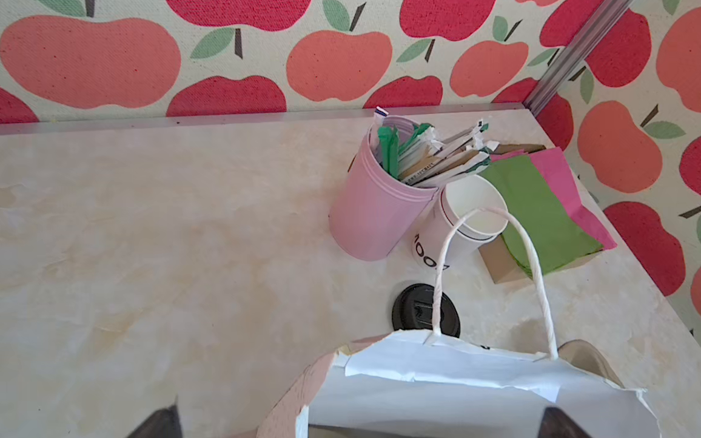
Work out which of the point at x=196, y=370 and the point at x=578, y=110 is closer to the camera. the point at x=196, y=370
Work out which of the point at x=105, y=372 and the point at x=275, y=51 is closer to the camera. the point at x=105, y=372
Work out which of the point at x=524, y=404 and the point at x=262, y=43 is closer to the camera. the point at x=524, y=404
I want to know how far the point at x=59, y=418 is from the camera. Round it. 38 centimeters
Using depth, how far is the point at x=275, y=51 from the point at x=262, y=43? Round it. 2 centimeters
